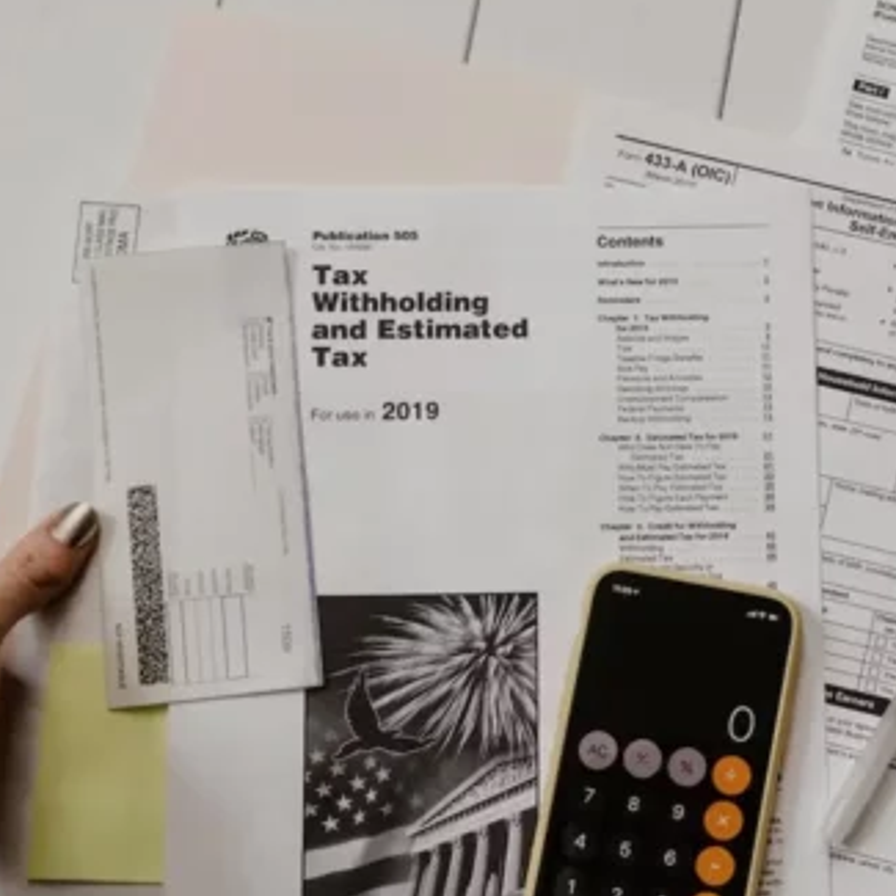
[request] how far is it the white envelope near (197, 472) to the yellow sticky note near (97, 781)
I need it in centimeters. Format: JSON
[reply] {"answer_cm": 10.7}
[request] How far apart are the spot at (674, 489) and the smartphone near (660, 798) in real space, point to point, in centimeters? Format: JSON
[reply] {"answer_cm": 10.4}
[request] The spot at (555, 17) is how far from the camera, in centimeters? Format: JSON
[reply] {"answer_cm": 90.6}
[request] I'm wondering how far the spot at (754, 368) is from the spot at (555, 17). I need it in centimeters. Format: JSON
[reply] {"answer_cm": 14.7}
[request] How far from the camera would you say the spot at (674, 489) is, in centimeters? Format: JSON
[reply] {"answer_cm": 86.8}
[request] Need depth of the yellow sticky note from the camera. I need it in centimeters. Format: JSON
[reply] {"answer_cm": 85.0}
